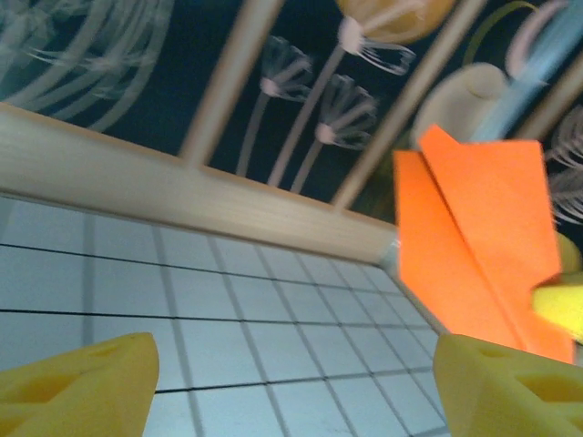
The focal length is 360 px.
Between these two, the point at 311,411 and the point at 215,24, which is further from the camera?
the point at 215,24

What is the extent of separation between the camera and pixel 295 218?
77.0 centimetres

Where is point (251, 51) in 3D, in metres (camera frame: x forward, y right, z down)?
(0.542, -0.057, -0.256)

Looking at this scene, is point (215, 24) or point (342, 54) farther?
point (342, 54)

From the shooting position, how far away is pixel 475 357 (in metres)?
0.08

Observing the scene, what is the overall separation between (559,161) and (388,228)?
15.10 inches

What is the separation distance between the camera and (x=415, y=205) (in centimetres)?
25.2

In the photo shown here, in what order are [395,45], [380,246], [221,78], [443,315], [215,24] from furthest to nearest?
1. [380,246]
2. [395,45]
3. [221,78]
4. [215,24]
5. [443,315]

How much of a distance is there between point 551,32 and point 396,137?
36.4cm

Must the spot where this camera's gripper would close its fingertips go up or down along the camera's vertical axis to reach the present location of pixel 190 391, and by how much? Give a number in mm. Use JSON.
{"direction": "down", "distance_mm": 149}

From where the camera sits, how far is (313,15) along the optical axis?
0.55 m

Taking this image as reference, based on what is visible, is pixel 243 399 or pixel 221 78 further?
pixel 221 78

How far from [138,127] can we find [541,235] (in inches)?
20.36

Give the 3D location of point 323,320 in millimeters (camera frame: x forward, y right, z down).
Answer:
(619, 58, 171)

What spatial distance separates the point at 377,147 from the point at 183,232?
0.43 m

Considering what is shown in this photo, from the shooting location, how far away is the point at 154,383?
0.306 ft

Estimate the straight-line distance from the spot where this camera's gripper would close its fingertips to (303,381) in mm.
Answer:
424

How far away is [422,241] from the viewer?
0.25 m

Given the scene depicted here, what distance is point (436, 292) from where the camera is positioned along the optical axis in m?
0.24

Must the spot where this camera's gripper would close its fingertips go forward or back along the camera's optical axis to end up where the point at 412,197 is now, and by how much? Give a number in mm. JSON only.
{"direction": "forward", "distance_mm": 160}

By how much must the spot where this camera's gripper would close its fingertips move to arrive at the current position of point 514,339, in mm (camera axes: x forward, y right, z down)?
(122, 135, 38)

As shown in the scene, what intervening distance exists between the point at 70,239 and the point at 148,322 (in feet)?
0.53

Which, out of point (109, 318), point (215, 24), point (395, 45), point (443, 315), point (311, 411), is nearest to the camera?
point (443, 315)

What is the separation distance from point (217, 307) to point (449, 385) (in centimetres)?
45.5

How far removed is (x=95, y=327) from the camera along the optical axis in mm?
389

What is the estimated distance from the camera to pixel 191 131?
57.4 cm

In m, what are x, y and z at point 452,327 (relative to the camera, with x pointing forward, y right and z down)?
(0.233, 0.106, 0.069)
